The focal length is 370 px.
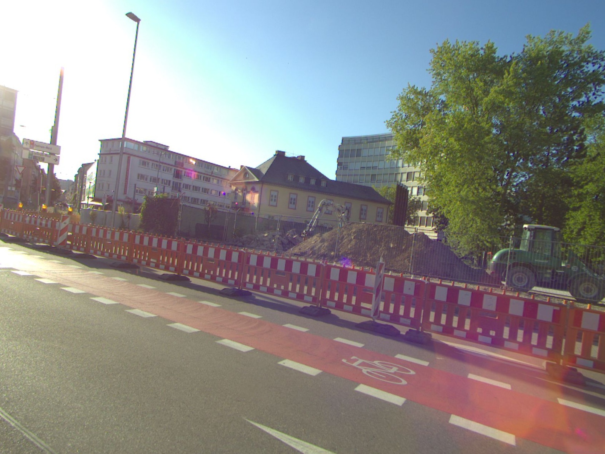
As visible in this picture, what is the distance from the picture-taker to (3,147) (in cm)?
5755

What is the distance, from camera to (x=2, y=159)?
2222 inches

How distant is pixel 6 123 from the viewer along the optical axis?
6262 centimetres

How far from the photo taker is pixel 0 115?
203 ft

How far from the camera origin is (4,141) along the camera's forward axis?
192 ft

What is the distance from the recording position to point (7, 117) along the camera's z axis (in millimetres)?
62502
